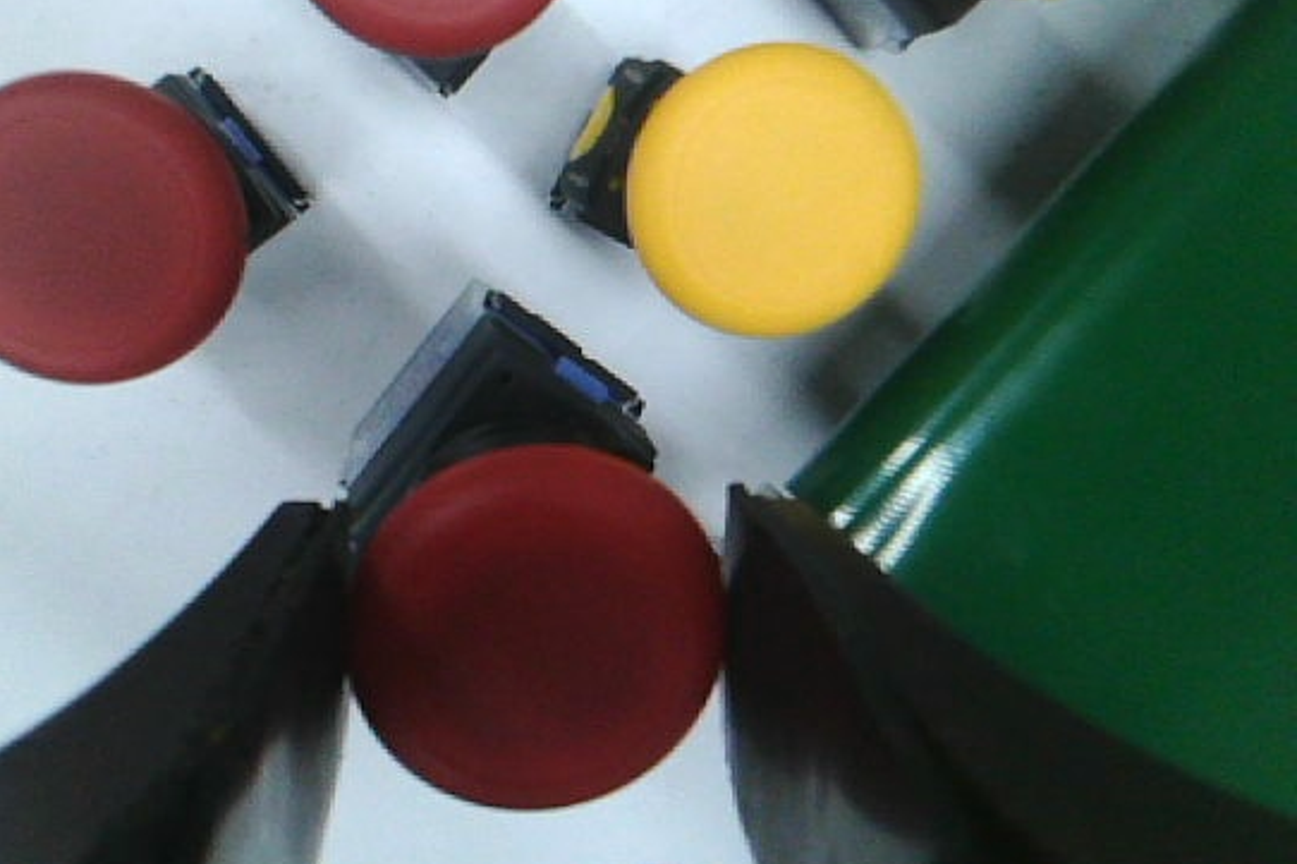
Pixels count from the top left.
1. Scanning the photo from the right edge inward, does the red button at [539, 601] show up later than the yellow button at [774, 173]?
yes
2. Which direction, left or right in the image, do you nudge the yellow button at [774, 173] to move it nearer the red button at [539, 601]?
left
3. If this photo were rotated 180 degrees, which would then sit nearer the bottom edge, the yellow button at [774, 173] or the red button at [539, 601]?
the yellow button
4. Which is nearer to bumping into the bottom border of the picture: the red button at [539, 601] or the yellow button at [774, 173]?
the red button
